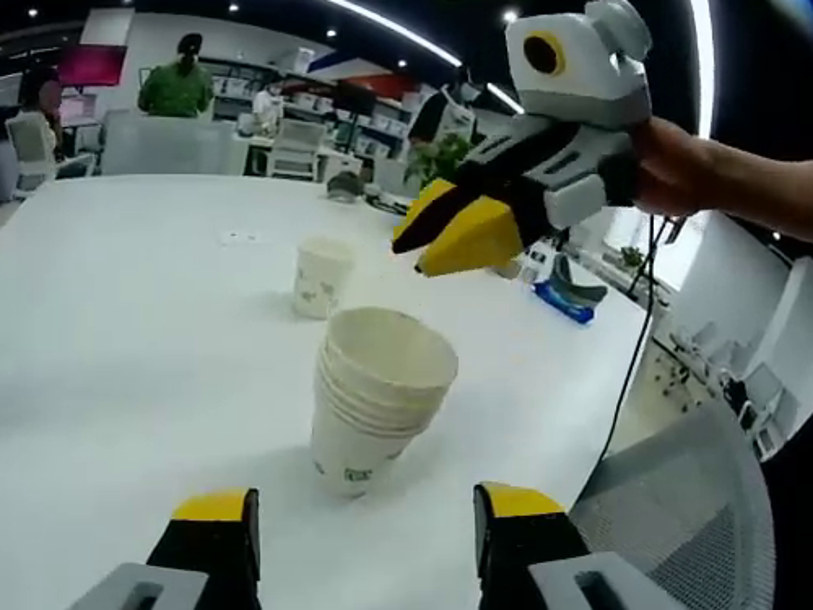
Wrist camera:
The longest visible dimension of the single cup located at (322, 277) is 10.1 cm.
From the lens, the white table located at (78, 314) is about 28.2 cm away.
Looking through the camera, the single cup located at (322, 277) is about 37.1 cm away.
